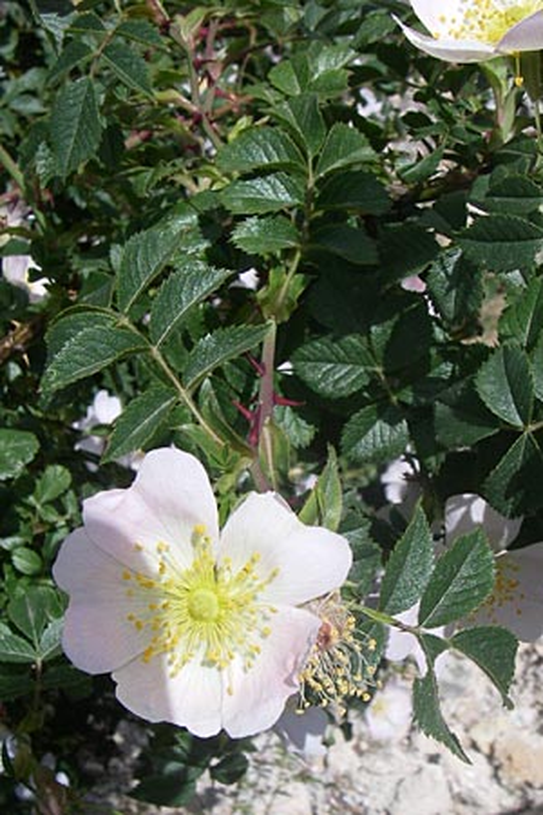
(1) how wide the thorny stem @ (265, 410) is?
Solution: It's about 0.3 cm across.
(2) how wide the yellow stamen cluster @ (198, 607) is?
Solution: It's about 2.7 cm across.
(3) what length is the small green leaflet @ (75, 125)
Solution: Best guess, 2.0 cm.
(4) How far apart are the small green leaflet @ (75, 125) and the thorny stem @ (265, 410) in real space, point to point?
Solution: Around 7.5 cm.
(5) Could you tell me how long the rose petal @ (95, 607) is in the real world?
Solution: Probably 2.6 cm.
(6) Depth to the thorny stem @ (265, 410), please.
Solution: That's 33.3 cm.
